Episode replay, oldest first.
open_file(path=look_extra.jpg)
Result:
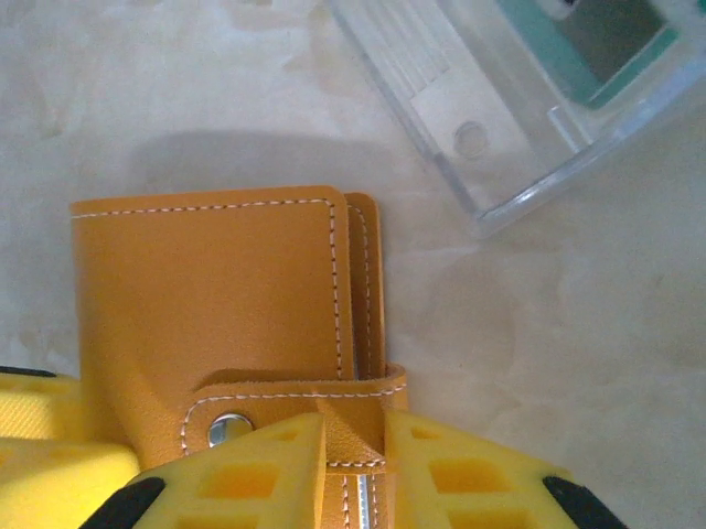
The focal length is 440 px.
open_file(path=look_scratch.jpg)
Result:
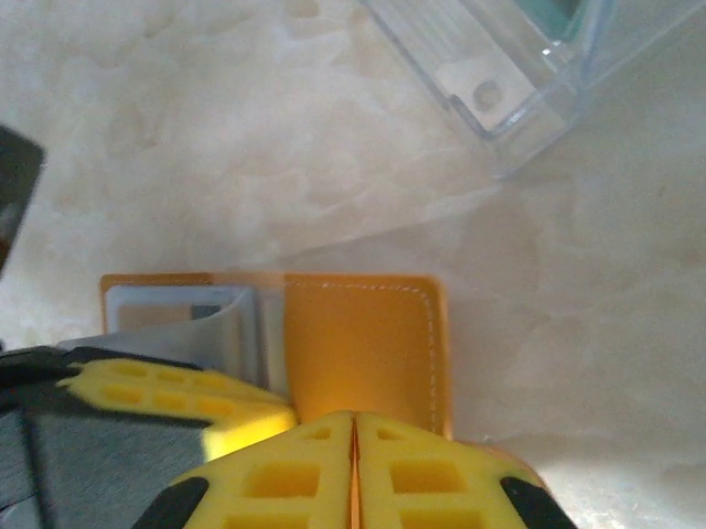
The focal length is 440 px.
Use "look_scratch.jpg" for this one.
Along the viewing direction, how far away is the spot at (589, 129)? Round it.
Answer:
10 centimeters
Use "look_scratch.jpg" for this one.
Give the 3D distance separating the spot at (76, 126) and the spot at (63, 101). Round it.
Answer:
2 centimeters
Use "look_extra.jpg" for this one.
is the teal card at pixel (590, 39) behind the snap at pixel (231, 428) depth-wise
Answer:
No
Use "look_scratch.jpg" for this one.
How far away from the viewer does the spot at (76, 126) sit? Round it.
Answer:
21 centimeters
